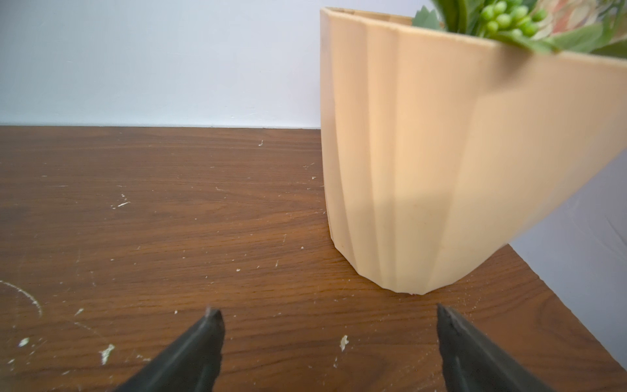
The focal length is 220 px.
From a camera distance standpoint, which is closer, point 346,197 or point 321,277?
point 346,197

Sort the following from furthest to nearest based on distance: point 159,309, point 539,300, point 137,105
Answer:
point 137,105, point 539,300, point 159,309

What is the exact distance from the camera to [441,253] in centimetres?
13.3

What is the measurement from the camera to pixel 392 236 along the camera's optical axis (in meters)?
0.135

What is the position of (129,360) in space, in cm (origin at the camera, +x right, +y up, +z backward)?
(-13.2, -10.3, -14.9)

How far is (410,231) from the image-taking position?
0.418 ft

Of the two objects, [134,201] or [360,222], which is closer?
[360,222]

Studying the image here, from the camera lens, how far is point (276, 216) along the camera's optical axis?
0.255 m

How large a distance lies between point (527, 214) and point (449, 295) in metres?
0.112

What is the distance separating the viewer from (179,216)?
247 millimetres

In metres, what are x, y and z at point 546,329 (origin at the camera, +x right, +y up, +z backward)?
(0.185, -0.103, -0.183)

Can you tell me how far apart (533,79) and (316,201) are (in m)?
0.223

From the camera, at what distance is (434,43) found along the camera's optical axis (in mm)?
77

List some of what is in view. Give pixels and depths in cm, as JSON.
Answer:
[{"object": "pot", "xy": [441, 152], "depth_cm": 9.5}]

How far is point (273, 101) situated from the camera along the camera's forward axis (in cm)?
41.6

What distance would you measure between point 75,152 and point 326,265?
41.2 centimetres

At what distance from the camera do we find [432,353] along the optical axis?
0.532 feet

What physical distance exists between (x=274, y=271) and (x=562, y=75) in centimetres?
20.7
